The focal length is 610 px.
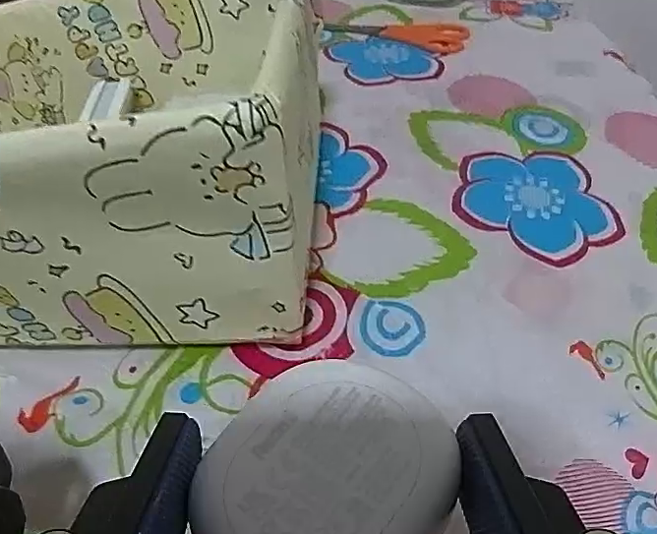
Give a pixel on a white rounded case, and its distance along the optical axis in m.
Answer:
(328,512), 0.098 m

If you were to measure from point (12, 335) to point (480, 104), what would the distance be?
0.275 meters

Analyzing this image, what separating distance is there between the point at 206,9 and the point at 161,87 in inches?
1.92

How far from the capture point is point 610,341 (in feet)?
0.694

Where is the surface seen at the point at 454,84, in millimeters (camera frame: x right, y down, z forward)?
(78, -114, 359)

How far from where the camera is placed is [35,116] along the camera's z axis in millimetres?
307

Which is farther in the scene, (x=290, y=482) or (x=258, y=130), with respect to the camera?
(x=258, y=130)

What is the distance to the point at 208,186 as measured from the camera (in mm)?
166

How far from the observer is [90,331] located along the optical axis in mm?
210

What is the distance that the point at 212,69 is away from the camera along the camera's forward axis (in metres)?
0.290

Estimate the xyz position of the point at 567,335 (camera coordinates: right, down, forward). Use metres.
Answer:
(0.090, 0.026, 0.215)

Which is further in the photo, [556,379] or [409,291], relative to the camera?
[409,291]

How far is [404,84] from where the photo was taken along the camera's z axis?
1.184 ft

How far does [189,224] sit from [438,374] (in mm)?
99

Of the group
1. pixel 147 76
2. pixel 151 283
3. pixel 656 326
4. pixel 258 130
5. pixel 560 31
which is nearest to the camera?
pixel 258 130

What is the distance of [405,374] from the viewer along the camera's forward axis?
8.23 inches

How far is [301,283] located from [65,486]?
0.352ft

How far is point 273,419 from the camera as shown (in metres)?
0.110
